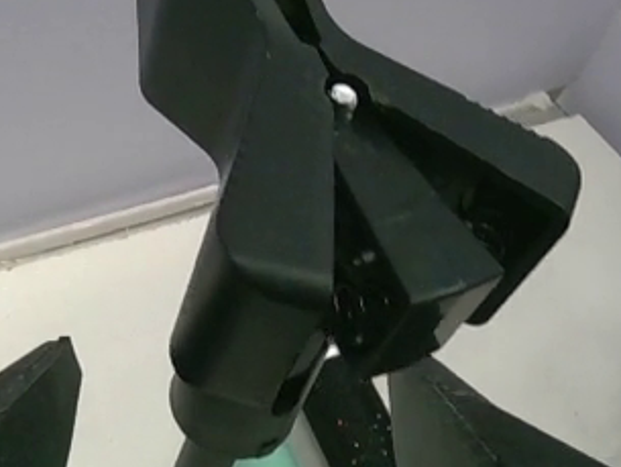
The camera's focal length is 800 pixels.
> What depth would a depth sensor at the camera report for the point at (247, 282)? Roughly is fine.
79 millimetres from the camera.
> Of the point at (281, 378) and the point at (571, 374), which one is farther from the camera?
The point at (571, 374).
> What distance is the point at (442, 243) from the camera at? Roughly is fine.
The depth is 93 millimetres.
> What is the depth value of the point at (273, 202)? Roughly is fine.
It's about 85 millimetres away.
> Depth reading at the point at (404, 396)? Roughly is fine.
That's 129 millimetres.
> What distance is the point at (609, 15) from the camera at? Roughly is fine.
Roughly 666 millimetres from the viewpoint.
